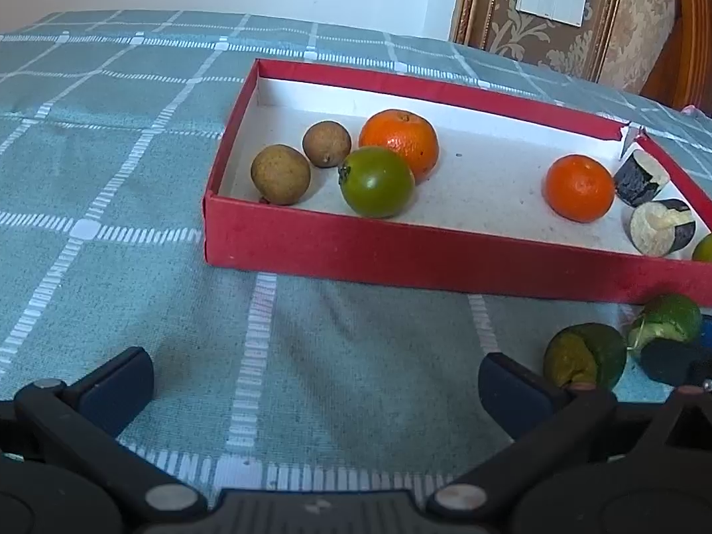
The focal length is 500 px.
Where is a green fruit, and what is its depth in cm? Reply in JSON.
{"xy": [376, 179], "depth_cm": 22.5}
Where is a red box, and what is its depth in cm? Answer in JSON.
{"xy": [501, 144], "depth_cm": 34.6}
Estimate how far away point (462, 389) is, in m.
0.166
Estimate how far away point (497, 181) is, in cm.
29.7
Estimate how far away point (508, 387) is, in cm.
11.4
